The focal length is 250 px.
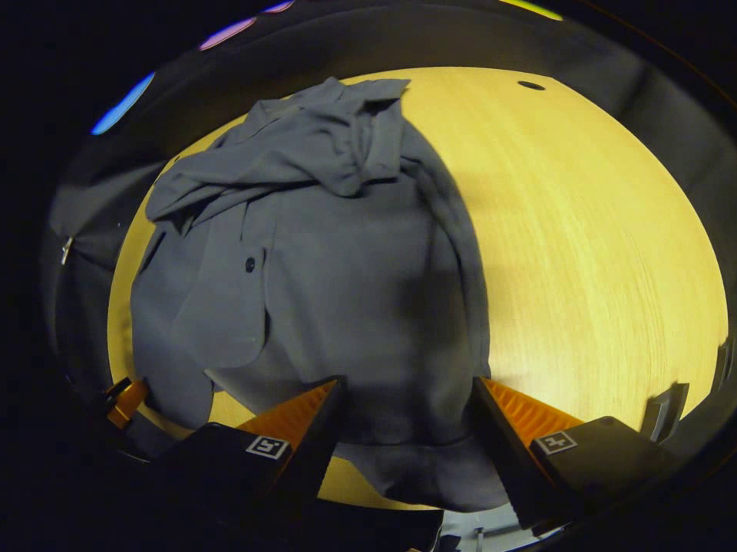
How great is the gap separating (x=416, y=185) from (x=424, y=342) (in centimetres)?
14.3

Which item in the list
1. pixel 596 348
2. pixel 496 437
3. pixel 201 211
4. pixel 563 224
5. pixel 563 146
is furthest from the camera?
pixel 201 211

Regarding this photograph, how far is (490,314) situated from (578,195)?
0.16 metres

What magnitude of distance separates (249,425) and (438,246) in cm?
16.9

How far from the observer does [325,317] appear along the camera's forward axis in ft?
0.55

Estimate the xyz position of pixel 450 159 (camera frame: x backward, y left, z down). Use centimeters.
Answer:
(-20.3, -7.5, -12.9)

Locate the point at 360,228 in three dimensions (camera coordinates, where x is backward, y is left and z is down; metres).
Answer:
(-0.190, 0.007, -0.043)

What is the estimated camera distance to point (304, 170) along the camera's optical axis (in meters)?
0.20

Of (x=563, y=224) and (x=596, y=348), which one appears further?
(x=563, y=224)

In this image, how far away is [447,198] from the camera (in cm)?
17.9

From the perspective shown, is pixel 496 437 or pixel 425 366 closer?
pixel 496 437

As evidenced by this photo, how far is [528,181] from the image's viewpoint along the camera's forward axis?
0.562 ft

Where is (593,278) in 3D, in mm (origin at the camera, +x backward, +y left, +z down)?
(-127, -167, 1)

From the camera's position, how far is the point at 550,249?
0.15 m

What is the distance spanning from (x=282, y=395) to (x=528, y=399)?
6.09 inches

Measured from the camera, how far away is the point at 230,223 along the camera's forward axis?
236 mm

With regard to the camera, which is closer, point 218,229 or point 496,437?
point 496,437

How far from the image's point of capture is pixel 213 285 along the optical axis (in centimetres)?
21.1

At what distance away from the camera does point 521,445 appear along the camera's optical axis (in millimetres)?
57

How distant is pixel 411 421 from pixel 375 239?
0.482 feet

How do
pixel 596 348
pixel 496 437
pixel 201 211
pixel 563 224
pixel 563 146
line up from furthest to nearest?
pixel 201 211 > pixel 563 146 > pixel 563 224 > pixel 596 348 > pixel 496 437

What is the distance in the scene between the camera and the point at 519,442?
0.06 metres

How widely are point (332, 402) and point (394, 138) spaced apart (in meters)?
0.25
